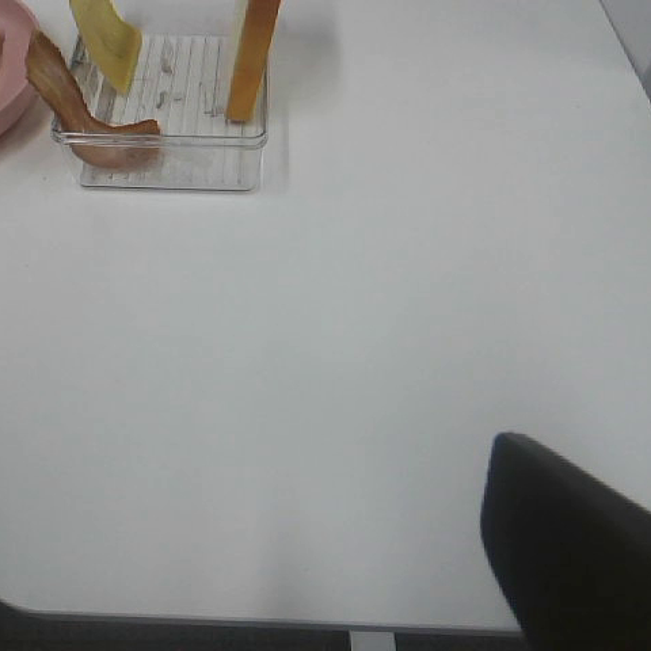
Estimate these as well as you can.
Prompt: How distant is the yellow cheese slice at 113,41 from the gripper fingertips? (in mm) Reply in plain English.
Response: 447mm.

